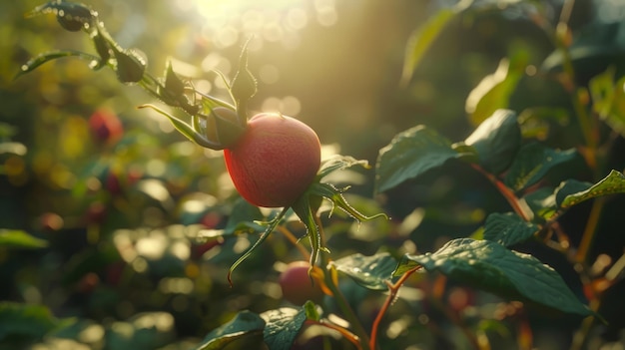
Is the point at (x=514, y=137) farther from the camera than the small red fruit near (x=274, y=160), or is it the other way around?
From the camera's viewpoint, the farther of the point at (x=514, y=137) and the small red fruit near (x=274, y=160) is the point at (x=514, y=137).
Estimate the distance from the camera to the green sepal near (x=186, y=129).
The distance between the lens and the green sepal near (x=186, y=129) is 221 mm.
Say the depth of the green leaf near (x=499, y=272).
Measured from the camera, the green leaf near (x=499, y=272) is 193 mm away.
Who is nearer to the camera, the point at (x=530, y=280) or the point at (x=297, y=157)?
Depth-wise, of the point at (x=530, y=280) and the point at (x=297, y=157), the nearer is the point at (x=530, y=280).
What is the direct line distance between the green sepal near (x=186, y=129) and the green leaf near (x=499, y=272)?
The estimated distance from the green leaf near (x=499, y=272) to the green sepal near (x=186, y=129) is 86 mm.
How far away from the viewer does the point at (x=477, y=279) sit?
The camera is separated from the point at (x=477, y=279) by 194 mm.
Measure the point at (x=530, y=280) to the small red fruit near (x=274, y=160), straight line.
The vector from the point at (x=530, y=280) to the small red fruit near (x=274, y=160) has a length of 74 mm.
